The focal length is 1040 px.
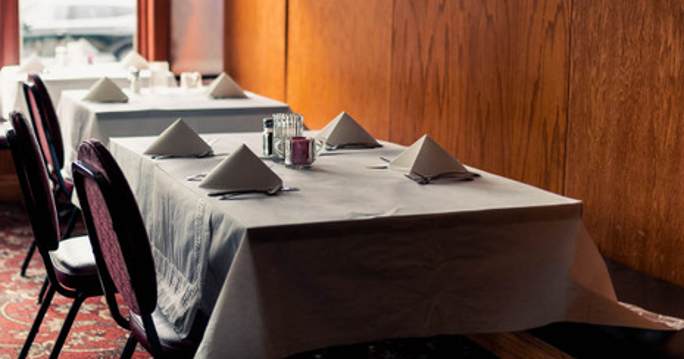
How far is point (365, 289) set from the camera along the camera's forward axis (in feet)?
7.77

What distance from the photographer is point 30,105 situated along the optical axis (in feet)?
13.3

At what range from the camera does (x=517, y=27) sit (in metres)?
3.74

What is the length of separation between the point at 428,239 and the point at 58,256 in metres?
1.19

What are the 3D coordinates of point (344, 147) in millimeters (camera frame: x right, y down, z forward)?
(9, -102, 3365)

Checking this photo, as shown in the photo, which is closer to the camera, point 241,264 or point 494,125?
point 241,264

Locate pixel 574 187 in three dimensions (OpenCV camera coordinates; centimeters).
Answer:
(77, 2, 355)

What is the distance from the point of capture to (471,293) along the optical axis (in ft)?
8.12

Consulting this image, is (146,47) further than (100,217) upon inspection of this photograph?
Yes

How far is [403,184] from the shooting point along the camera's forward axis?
2756mm

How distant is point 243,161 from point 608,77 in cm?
133

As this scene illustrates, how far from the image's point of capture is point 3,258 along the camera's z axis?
483 cm

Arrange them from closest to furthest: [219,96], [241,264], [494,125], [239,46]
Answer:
[241,264]
[494,125]
[219,96]
[239,46]

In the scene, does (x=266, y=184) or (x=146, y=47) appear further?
(x=146, y=47)

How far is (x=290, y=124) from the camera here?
3127 millimetres

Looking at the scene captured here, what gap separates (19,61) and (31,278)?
239cm

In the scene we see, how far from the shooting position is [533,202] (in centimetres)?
254

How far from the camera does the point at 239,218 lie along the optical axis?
2.31 metres

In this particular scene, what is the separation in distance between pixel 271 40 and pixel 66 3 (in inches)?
64.1

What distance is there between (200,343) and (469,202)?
2.39 feet

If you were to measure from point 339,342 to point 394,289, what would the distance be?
0.57 ft

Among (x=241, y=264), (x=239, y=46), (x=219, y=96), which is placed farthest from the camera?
(x=239, y=46)

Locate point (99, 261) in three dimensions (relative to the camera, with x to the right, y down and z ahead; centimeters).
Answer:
(-60, 20, 255)
